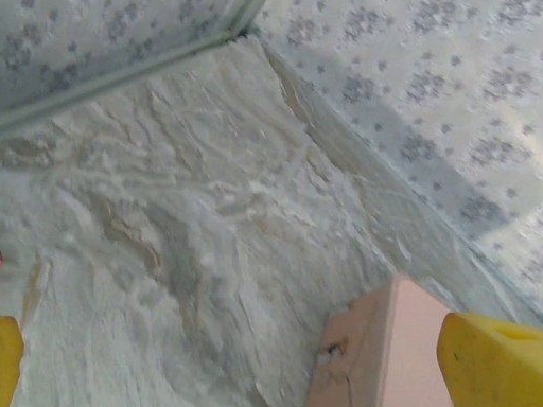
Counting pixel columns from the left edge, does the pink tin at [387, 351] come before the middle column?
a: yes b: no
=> b
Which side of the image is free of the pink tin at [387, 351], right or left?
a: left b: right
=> a
